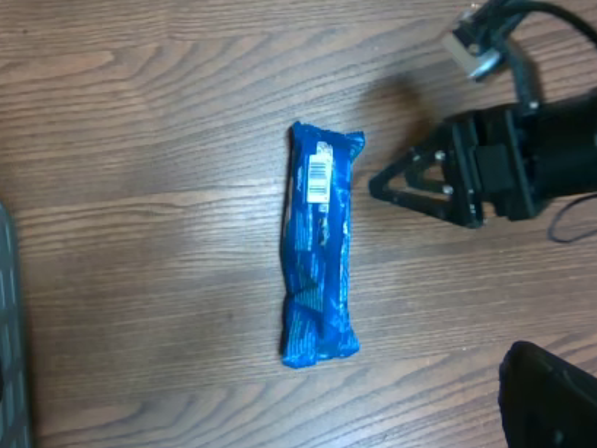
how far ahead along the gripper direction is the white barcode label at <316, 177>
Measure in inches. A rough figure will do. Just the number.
11

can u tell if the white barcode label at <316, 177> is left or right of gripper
right

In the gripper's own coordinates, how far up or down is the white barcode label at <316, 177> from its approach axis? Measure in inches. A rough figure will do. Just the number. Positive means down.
3

